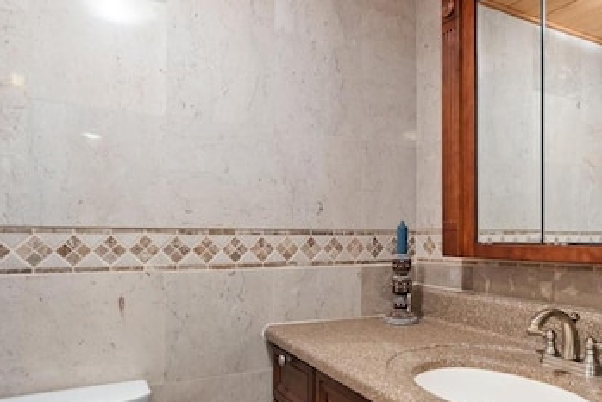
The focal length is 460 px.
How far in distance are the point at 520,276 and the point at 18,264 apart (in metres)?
1.37

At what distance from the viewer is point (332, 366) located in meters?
1.04

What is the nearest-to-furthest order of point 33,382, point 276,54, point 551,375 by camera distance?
point 551,375 → point 33,382 → point 276,54

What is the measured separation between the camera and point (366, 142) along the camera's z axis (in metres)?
1.69

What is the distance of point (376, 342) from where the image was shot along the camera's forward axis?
4.08ft

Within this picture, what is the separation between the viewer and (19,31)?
1.36 m

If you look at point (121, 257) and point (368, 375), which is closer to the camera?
point (368, 375)

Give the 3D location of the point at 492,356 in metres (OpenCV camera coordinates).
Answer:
(0.50, 0.41, 1.10)

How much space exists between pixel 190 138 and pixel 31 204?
438 millimetres

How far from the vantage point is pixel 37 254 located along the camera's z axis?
132cm

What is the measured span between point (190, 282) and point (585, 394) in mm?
1104

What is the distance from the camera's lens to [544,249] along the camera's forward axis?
3.66 ft

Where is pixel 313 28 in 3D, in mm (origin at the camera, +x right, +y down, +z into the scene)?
(61, -587, 1659)

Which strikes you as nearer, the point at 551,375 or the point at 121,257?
the point at 551,375

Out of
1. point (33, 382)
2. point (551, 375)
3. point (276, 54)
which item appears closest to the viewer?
point (551, 375)

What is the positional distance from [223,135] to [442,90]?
0.74 meters

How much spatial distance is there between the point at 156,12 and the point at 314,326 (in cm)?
106

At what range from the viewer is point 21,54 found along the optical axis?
1354 millimetres

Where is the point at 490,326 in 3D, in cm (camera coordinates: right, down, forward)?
(58, 38, 129)

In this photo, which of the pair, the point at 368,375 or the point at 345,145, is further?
the point at 345,145

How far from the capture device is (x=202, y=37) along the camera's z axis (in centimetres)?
153

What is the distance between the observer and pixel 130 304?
1380 mm

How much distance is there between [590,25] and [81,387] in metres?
1.63
